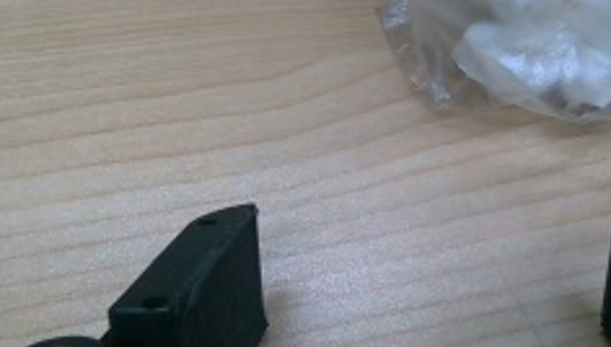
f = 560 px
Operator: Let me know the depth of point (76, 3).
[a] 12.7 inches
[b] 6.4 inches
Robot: b
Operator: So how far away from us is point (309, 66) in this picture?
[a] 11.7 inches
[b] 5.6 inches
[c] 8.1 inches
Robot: b
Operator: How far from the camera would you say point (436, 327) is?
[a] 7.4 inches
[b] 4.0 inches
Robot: b
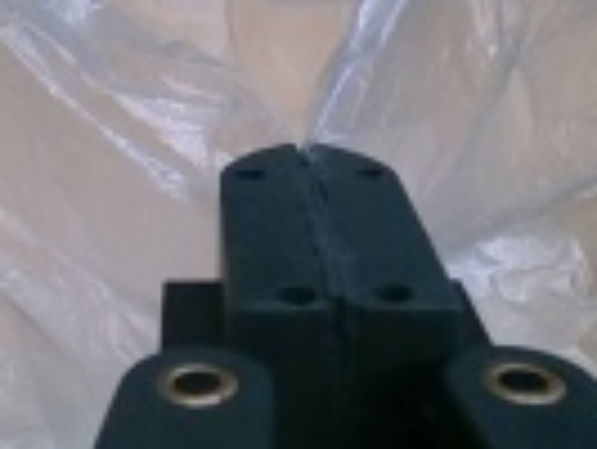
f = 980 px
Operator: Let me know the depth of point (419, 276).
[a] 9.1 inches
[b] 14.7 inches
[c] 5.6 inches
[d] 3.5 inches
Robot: d
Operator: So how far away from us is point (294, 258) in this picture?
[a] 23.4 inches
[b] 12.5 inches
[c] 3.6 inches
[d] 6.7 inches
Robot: c
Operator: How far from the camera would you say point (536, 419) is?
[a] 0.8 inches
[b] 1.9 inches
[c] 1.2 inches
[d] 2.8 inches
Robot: d
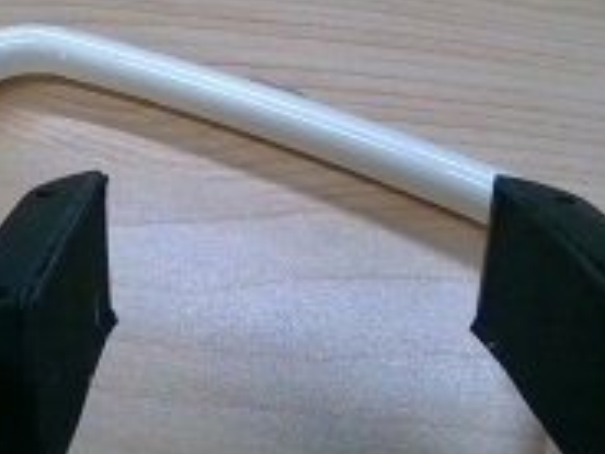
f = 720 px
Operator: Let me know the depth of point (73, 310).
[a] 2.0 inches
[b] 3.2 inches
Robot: b
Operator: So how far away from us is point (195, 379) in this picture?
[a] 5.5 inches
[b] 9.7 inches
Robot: a
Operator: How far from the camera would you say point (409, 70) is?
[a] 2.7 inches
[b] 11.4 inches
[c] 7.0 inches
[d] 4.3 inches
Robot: c
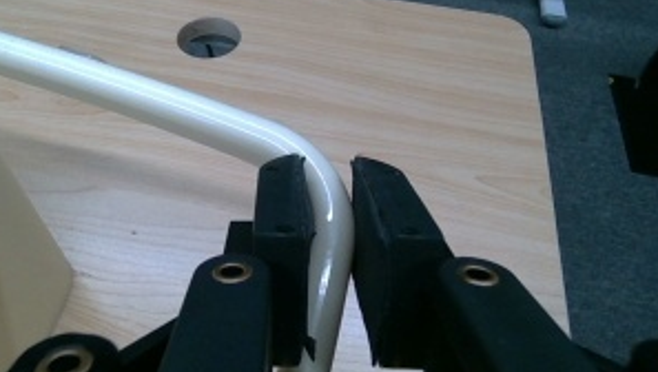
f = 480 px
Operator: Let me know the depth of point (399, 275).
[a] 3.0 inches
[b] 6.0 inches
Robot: a
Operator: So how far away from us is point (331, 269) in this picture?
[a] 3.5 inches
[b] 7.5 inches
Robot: a
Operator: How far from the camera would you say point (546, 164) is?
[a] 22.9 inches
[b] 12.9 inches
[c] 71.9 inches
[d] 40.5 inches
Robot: b
